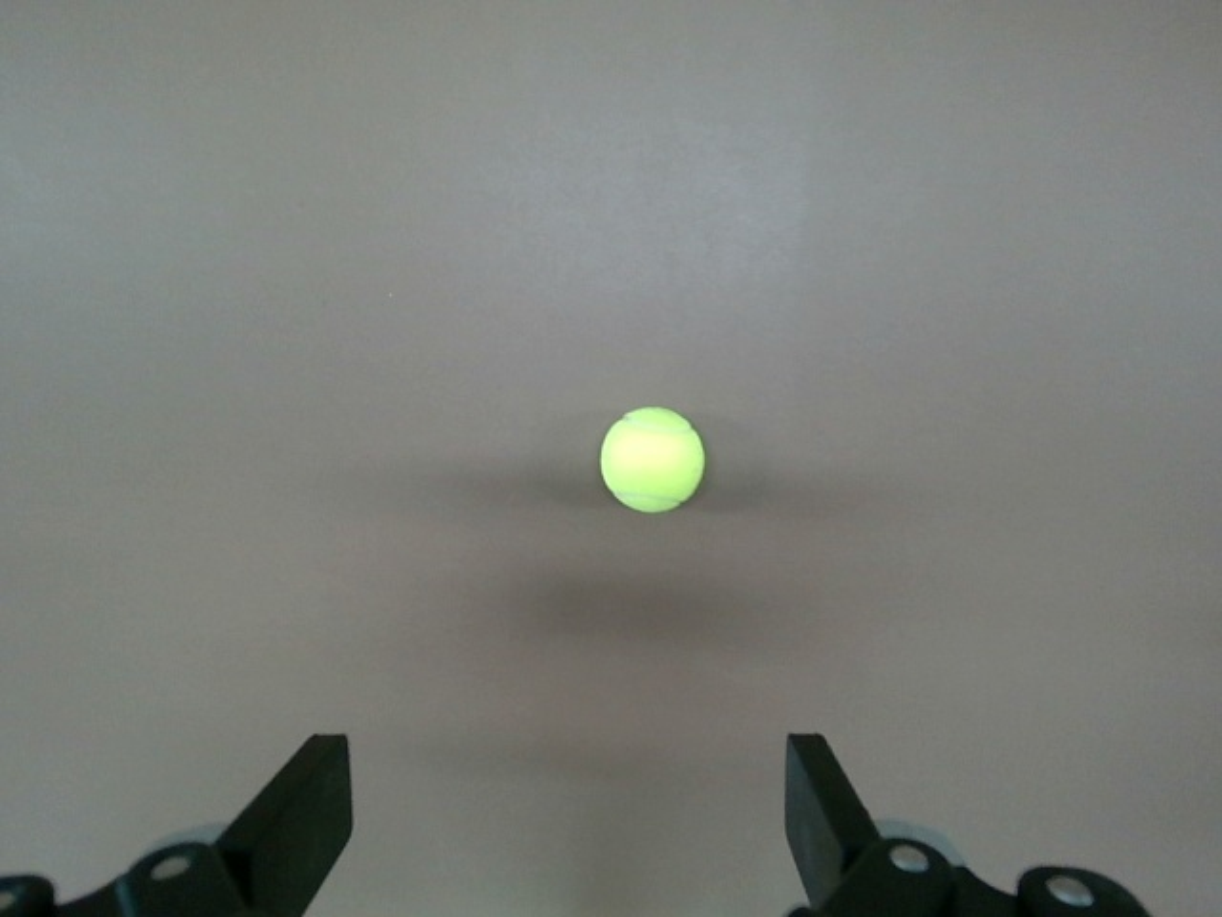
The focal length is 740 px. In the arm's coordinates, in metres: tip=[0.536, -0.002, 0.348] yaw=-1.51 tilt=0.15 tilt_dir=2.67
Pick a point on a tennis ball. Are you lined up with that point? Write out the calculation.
Tennis ball: pixel (653, 459)
Spot straight below the gripper: (637, 462)
Gap right in the picture ≈ 0.010 m
Gap up in the picture ≈ 0.001 m
Picture right, in the arm's axes = (cos(yaw), sin(yaw)) = (cos(-1.51), sin(-1.51)) = (0.061, -0.998)
Picture up, in the arm's axes = (-sin(yaw), cos(yaw)) = (0.998, 0.061)
Move = gap right × picture right + gap up × picture up = 0.010 × (0.061, -0.998) + 0.001 × (0.998, 0.061) = (0.002, -0.010) m
Target = tip + move = (0.536, -0.002) + (0.002, -0.010) = (0.538, -0.012) m
Length of the move = √(0.002² + (-0.010)²) = 0.010 m
Lined up (within 0.02 m)? 0.010 < 0.02, so yes
